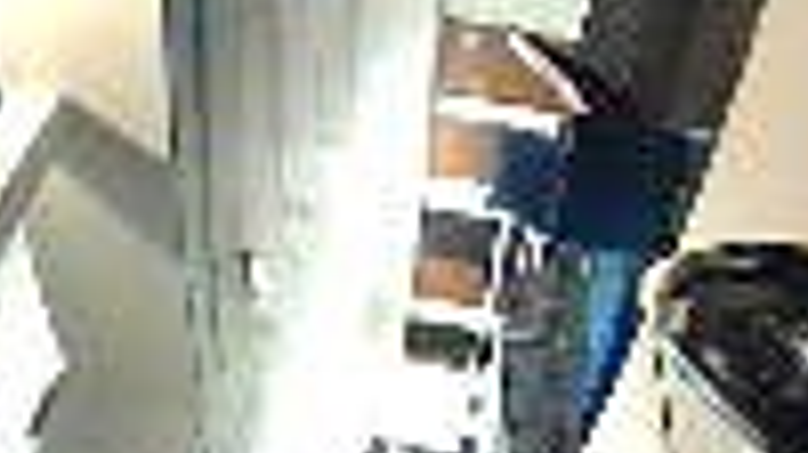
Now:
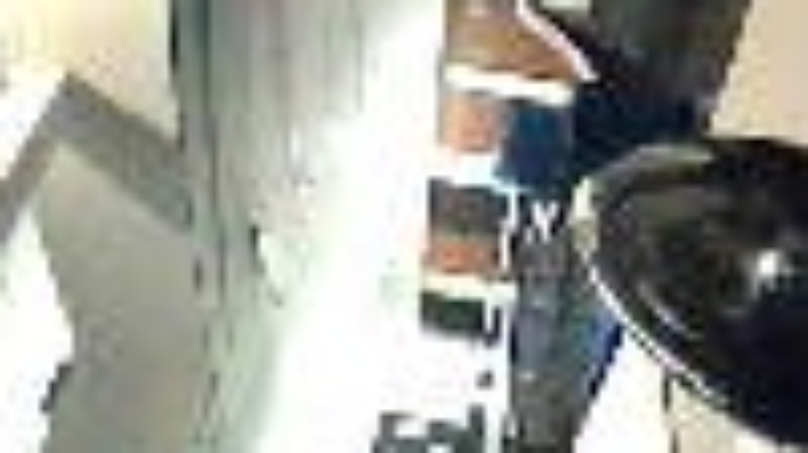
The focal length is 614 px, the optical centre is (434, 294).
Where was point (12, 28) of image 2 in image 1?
[8, 46]
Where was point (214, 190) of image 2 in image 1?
[206, 213]
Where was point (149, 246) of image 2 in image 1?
[141, 268]
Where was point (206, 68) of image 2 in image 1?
[200, 92]
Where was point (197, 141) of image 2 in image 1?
[191, 164]
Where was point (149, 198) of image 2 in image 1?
[141, 220]
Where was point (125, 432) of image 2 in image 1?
out of view
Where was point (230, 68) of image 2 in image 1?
[224, 92]
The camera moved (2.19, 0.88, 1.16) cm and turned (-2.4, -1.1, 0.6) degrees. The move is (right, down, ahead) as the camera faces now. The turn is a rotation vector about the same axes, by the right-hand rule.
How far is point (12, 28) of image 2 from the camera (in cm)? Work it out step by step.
In image 1: (8, 46)
Lens distortion: too large to triangulate
Depth ~ 335.1 cm
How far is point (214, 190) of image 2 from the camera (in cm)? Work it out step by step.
In image 1: (206, 213)
Lens distortion: too large to triangulate
Depth ~ 418.9 cm
